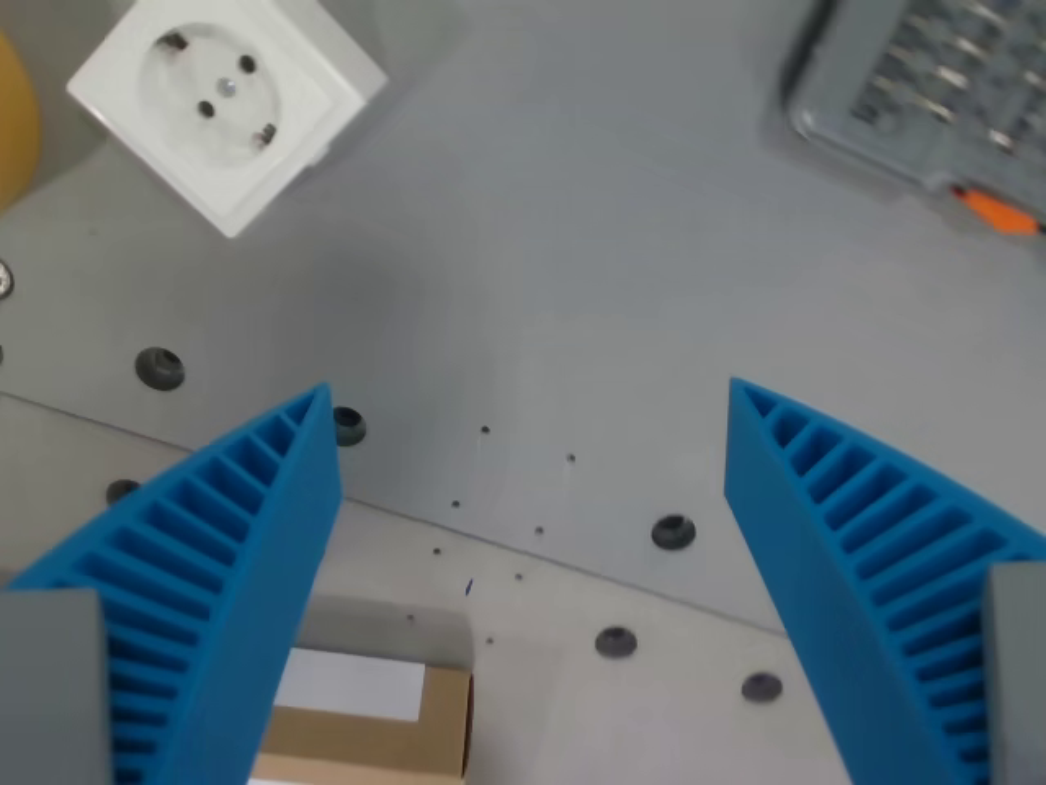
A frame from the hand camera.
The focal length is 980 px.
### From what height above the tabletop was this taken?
about 339 mm

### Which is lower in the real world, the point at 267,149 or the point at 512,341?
the point at 512,341

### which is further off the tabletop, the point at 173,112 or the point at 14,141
the point at 173,112

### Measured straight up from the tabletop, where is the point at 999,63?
about 15 mm

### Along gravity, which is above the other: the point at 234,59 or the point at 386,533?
the point at 234,59

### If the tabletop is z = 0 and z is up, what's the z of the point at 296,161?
about 47 mm

